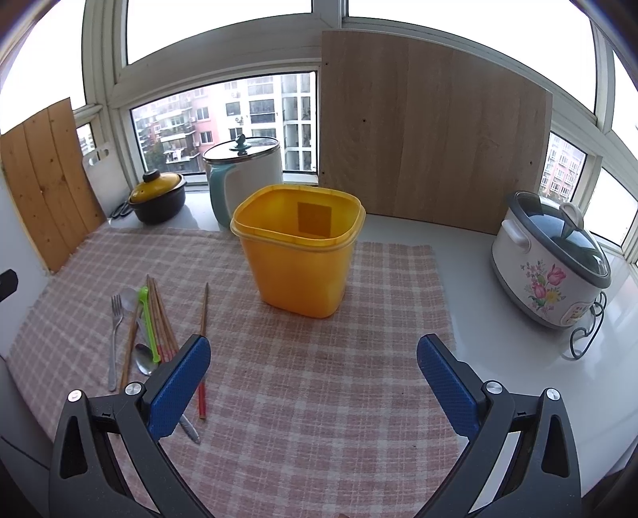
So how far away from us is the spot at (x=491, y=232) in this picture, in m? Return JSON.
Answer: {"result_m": 0.490}
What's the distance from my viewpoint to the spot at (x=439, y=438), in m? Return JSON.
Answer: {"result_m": 0.199}
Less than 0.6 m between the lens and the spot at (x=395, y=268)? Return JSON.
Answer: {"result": true}
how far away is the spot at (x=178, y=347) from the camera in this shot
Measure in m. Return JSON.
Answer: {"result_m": 0.290}
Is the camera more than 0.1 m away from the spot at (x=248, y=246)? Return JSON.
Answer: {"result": true}
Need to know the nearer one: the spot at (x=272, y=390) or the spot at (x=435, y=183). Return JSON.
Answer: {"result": "spot at (x=272, y=390)"}
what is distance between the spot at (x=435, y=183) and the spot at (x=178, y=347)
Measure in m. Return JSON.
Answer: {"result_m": 0.564}
